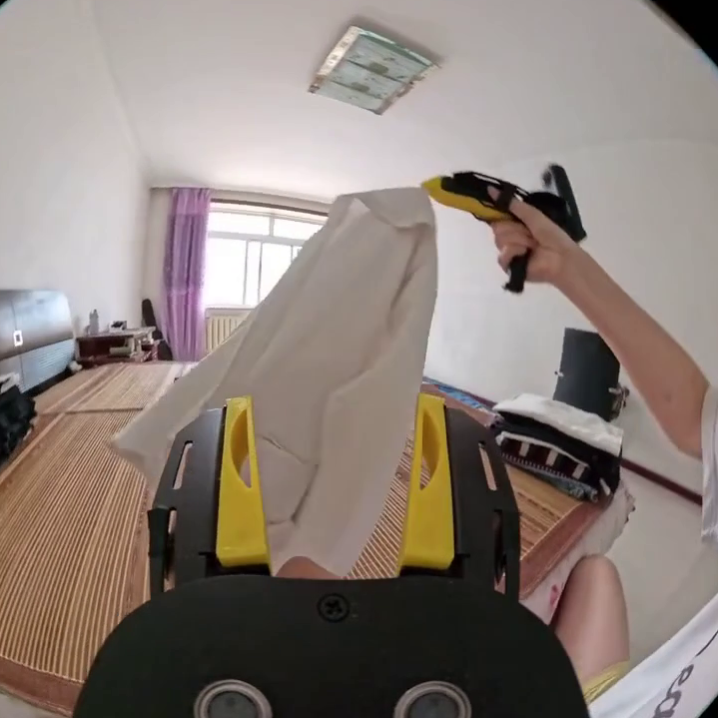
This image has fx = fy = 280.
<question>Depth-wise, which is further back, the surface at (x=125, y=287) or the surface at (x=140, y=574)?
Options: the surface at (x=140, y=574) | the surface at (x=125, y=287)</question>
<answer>the surface at (x=125, y=287)</answer>
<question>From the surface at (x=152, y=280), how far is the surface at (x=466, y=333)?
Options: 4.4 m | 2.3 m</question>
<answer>4.4 m</answer>
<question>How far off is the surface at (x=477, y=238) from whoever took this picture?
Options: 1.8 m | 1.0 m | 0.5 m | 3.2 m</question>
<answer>3.2 m</answer>
